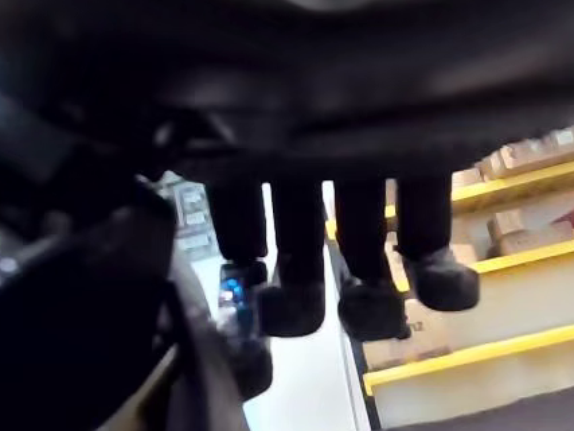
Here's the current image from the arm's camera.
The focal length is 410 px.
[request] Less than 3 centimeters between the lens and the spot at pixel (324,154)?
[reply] no
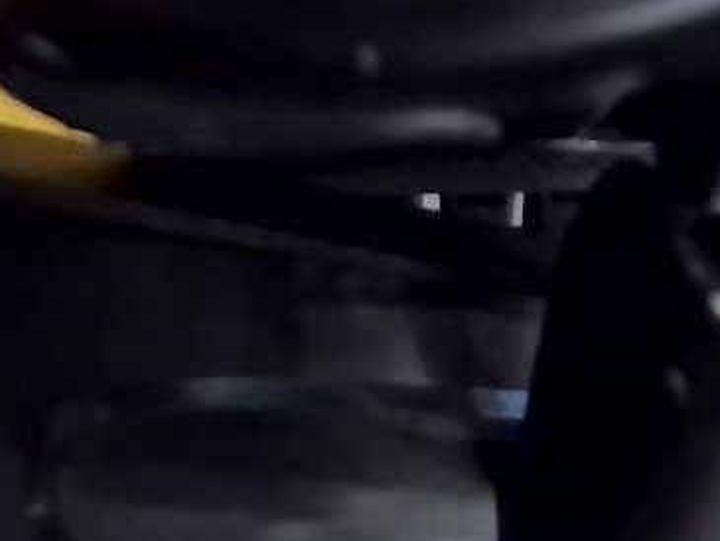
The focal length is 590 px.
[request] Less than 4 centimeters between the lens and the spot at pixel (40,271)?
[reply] no
